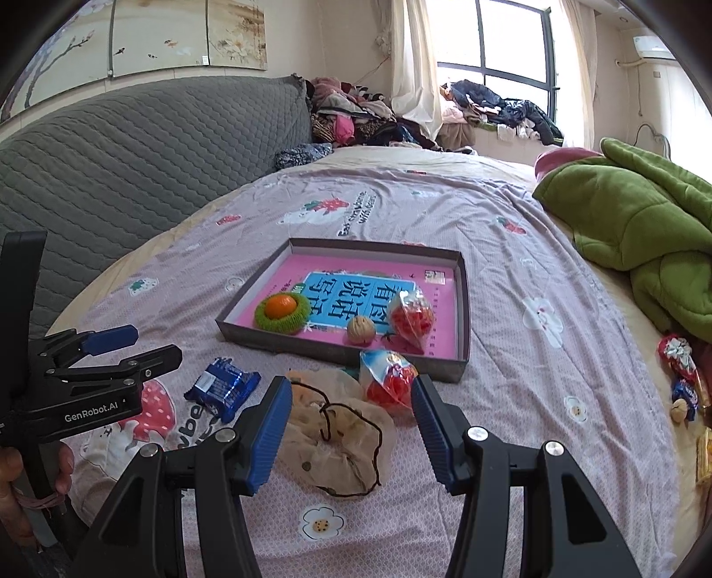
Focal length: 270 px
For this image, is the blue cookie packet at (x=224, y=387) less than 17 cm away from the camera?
No
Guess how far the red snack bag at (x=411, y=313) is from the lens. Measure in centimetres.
27.4 cm
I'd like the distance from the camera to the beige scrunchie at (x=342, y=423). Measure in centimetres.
19.5 cm
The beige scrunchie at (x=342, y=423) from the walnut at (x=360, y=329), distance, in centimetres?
12.0 cm
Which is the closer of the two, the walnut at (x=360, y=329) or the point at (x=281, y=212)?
The walnut at (x=360, y=329)
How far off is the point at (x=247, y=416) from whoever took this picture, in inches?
3.5 in
